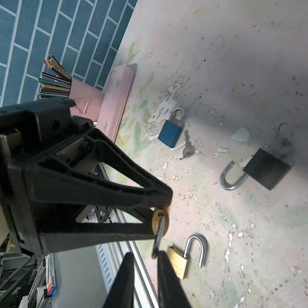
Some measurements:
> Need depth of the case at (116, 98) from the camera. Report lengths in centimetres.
roughly 43.1 centimetres
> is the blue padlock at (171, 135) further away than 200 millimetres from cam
yes
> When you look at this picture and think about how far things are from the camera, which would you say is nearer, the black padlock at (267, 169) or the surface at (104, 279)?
the black padlock at (267, 169)
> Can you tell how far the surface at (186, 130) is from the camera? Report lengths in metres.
roughly 0.286 metres
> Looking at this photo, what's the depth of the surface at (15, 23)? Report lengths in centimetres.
roughly 44.8 centimetres
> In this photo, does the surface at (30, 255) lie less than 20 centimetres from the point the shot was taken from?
yes
